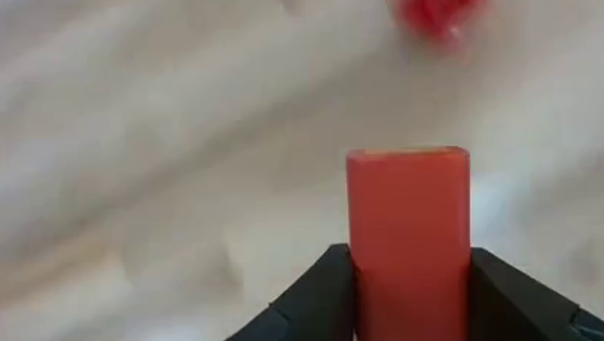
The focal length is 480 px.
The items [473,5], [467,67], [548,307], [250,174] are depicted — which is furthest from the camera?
[250,174]

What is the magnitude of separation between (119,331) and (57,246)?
5.5cm

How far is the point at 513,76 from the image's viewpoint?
0.225 m

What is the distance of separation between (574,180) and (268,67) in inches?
6.44

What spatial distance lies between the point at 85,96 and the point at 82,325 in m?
0.120

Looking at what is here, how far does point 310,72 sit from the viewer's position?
0.238 meters

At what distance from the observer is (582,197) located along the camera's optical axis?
228mm

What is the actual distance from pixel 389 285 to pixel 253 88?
0.169 meters

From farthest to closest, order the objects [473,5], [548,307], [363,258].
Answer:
[473,5]
[363,258]
[548,307]

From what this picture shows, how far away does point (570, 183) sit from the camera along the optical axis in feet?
0.749

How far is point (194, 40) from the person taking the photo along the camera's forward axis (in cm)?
24.3

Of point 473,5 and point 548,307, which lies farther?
point 473,5

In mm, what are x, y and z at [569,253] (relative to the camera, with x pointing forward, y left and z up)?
(232, -138, -43)

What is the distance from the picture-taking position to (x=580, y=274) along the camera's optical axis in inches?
9.17

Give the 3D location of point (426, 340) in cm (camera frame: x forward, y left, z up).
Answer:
(9.0, -2.4, -3.3)

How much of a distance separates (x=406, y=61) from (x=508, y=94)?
0.053 metres

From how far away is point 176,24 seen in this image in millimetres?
243

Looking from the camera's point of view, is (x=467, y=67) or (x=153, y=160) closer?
(x=467, y=67)

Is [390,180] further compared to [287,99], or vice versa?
[287,99]

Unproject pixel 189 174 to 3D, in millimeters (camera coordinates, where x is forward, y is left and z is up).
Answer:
(252, 55, -2)

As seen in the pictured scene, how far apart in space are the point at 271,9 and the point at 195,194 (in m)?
0.098

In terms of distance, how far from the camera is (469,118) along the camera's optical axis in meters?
0.231

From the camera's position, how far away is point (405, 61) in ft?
0.758
